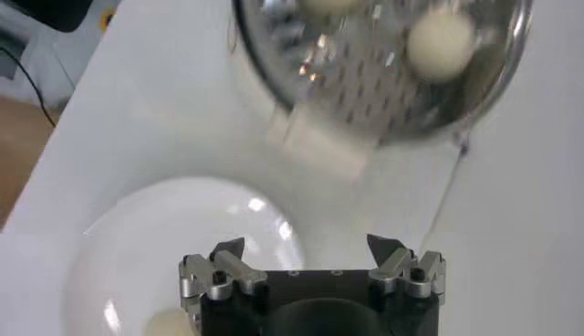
The camera sees the surface at 181,78 at a depth of 41 cm.
Comparing the surface at 558,73 with the surface at 103,99, the nearer to the camera is the surface at 103,99.
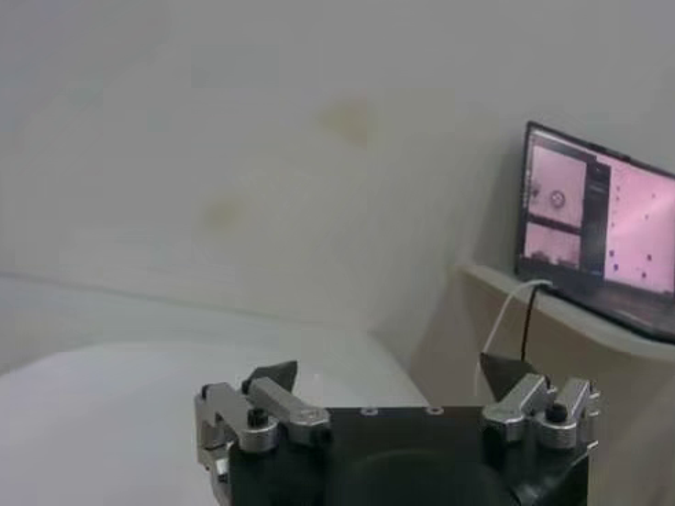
The camera sees the surface at 239,235 at a depth of 69 cm.
Comparing the surface at 91,409 with the surface at 145,190, the nearer to the camera is the surface at 91,409.
